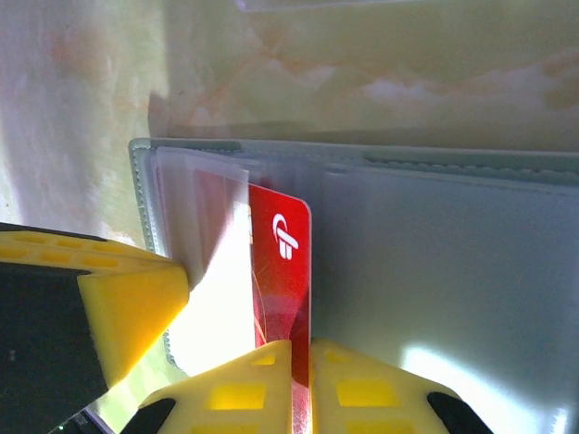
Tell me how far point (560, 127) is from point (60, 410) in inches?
5.30

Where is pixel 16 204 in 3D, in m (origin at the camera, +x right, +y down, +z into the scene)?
(-0.222, -0.010, 0.293)

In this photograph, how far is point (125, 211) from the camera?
17.3 centimetres

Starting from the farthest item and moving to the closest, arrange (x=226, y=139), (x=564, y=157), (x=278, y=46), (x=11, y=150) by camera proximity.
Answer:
(x=11, y=150)
(x=226, y=139)
(x=278, y=46)
(x=564, y=157)

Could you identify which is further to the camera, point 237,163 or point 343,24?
point 237,163

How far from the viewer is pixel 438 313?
81 millimetres

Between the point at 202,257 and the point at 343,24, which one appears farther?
the point at 202,257

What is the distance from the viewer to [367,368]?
0.073 metres

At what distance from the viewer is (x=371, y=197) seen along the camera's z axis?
8.5 cm

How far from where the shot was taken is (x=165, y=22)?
118 mm

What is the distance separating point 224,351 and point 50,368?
5.9 cm

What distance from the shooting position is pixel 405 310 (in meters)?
0.087

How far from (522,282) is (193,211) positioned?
0.099m

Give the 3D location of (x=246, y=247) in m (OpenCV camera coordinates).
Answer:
(-0.013, 0.009, 0.109)

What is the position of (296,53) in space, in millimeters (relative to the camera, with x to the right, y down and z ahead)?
(2, -41, 90)

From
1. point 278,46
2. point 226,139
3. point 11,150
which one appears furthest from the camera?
point 11,150

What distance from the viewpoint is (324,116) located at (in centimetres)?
9.0

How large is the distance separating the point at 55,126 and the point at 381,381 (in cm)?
21.4

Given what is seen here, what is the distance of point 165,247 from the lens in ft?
0.492

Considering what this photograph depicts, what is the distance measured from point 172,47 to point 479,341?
12.3 centimetres

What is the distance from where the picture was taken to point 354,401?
71 mm

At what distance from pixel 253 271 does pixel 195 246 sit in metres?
0.035
